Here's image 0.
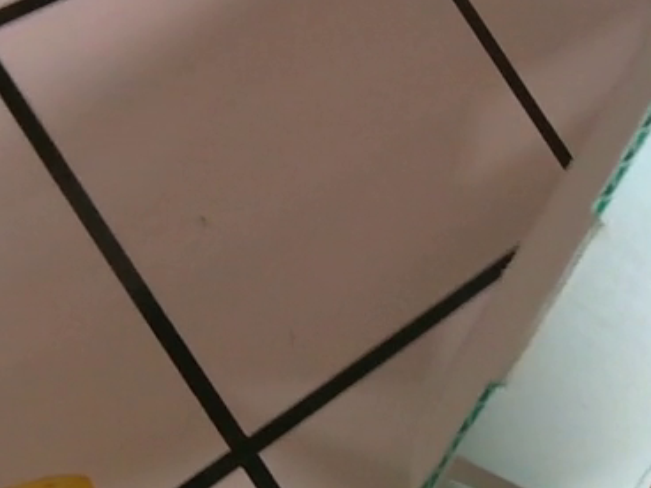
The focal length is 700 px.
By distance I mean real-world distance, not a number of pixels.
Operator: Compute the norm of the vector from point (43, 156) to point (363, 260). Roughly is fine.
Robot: 0.07 m
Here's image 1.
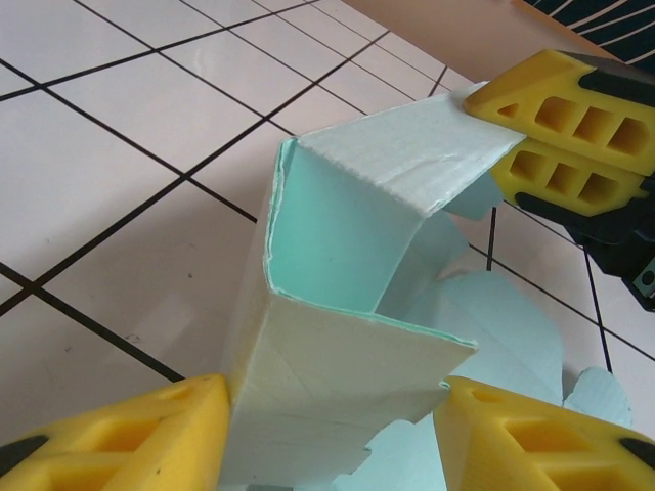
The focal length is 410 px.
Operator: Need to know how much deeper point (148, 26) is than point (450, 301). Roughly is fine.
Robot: 0.07 m
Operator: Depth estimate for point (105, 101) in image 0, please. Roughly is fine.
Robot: 0.15 m
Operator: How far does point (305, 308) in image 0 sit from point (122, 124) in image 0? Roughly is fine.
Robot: 0.05 m
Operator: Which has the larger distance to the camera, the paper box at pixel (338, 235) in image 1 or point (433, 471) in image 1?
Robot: point (433, 471) in image 1
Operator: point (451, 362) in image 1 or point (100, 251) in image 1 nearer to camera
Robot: point (451, 362) in image 1
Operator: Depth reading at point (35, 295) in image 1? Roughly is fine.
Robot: 0.16 m
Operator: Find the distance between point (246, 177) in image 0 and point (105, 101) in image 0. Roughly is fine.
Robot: 0.03 m
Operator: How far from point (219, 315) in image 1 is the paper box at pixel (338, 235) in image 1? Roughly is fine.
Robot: 0.11 m
